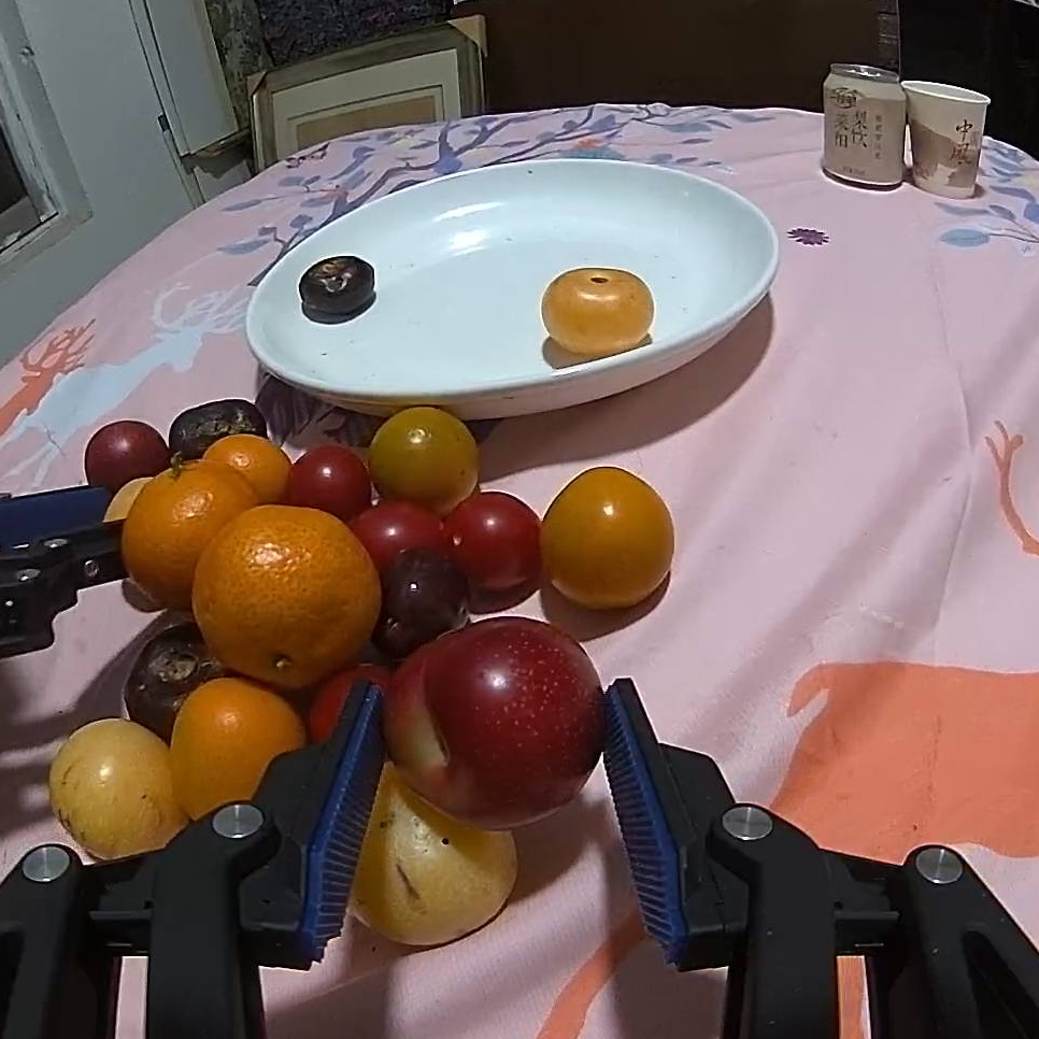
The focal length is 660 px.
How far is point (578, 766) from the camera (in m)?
0.107
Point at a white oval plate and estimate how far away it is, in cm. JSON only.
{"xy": [465, 255], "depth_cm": 35.7}
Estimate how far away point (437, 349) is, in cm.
28.9
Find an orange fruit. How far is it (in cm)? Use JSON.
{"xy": [285, 591], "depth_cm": 14.2}
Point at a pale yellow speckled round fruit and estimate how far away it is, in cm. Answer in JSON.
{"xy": [112, 790], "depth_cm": 13.4}
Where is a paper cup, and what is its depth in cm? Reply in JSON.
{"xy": [949, 119], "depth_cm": 32.2}
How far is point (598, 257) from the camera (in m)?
0.330
